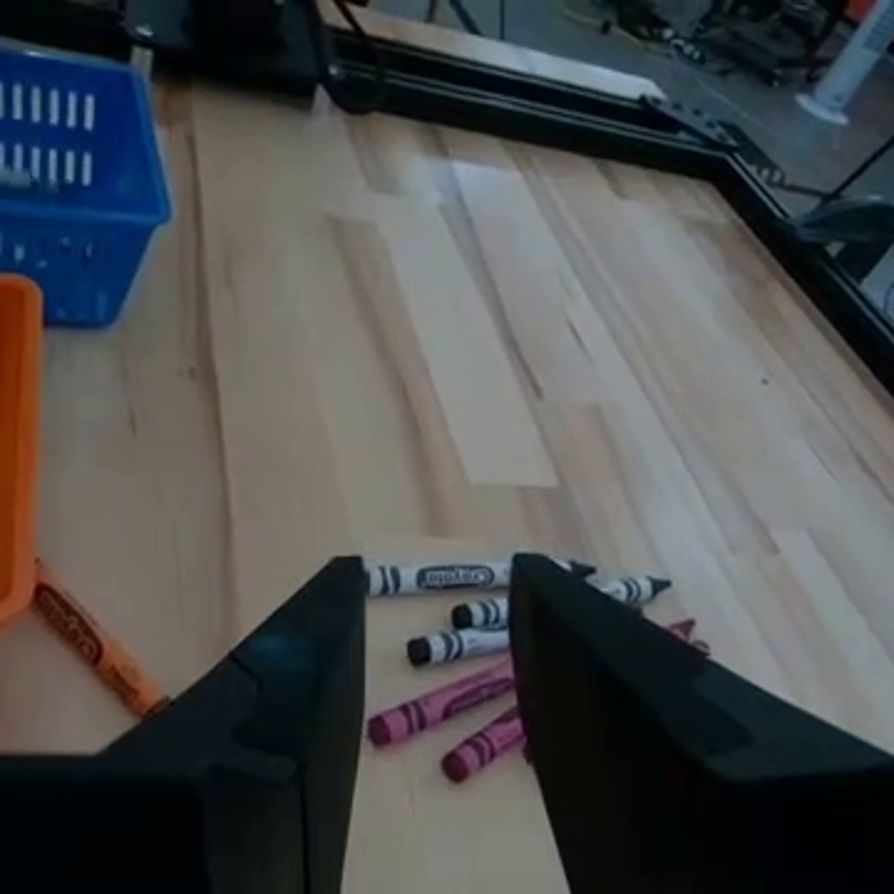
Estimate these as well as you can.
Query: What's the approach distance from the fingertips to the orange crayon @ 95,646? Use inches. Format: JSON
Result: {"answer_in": 3.5}
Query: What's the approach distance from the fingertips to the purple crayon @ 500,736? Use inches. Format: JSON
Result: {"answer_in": 3.7}
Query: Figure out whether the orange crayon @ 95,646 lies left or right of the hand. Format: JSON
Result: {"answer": "left"}
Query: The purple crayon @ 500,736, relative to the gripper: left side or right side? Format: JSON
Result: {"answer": "right"}
